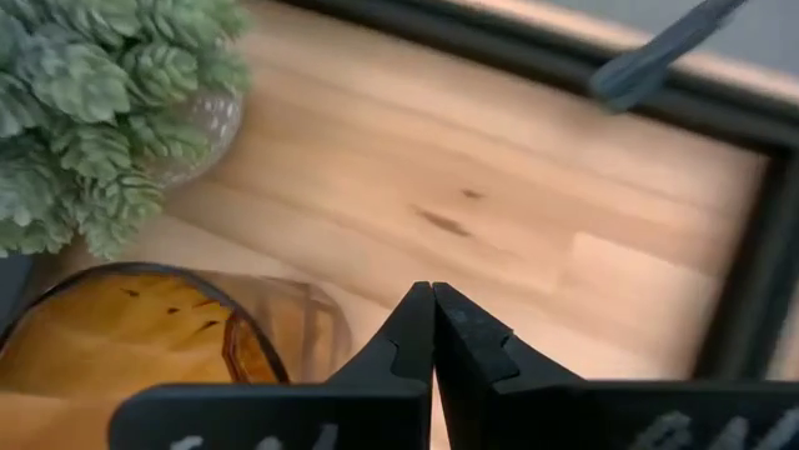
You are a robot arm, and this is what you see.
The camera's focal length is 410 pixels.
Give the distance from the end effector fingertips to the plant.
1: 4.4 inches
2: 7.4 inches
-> 1
